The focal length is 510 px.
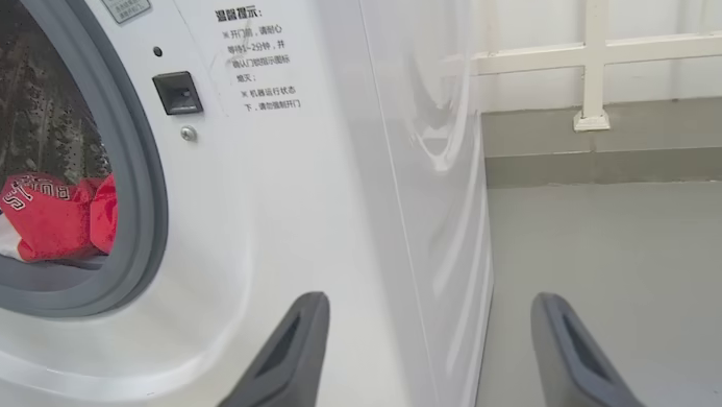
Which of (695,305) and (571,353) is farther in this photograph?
(695,305)

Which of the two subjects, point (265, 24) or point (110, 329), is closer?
point (265, 24)

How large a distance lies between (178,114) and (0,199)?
292 millimetres

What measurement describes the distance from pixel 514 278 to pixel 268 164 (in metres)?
0.599

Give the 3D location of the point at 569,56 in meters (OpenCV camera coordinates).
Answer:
(0.381, -0.268, 0.912)

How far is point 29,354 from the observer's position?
46.7cm

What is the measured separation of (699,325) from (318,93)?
2.052 ft

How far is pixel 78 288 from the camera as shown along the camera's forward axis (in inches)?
15.56

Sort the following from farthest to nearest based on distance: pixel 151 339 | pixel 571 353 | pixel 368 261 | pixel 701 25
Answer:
pixel 701 25 → pixel 151 339 → pixel 368 261 → pixel 571 353

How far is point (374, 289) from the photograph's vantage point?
0.284 metres

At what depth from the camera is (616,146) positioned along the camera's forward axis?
3.043 feet

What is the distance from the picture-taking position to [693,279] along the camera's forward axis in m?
0.684

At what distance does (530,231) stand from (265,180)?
698 mm

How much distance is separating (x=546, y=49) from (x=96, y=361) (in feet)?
2.805

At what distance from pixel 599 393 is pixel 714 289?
74.9 cm

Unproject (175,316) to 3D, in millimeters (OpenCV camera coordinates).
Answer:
(-134, 83, 382)

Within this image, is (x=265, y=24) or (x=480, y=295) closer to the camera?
(x=265, y=24)

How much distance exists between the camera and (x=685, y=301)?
2.144ft

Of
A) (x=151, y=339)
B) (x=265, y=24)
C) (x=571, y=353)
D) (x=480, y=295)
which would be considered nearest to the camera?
(x=571, y=353)

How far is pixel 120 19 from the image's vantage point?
0.264 m

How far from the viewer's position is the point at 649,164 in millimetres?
897

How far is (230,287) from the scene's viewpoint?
0.338 meters

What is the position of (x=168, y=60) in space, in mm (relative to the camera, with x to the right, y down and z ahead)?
(-96, -71, 268)
